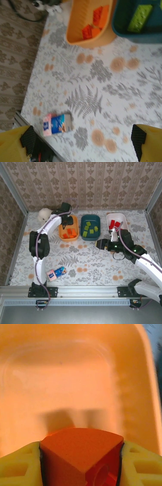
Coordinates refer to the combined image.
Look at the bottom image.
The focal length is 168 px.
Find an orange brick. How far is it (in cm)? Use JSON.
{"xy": [80, 452], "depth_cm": 7.4}
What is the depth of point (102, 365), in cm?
19.5
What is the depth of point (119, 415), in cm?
19.1
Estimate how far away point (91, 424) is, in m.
0.192
